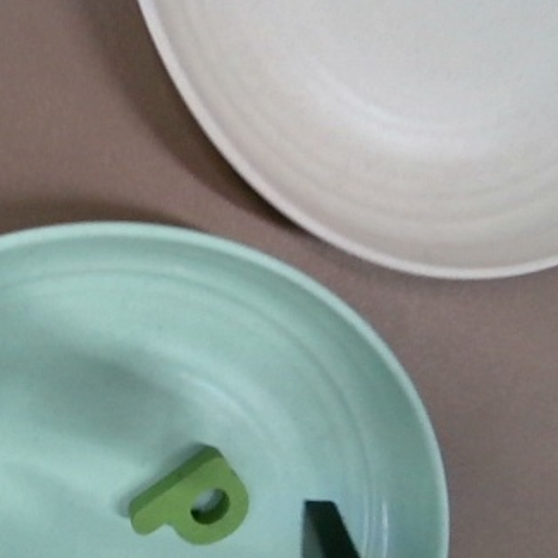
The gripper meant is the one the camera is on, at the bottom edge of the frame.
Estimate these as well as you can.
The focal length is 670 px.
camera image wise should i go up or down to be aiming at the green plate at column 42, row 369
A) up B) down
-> A
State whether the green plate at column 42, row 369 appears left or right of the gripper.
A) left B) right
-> A
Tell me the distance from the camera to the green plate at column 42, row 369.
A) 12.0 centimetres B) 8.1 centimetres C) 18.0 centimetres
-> C
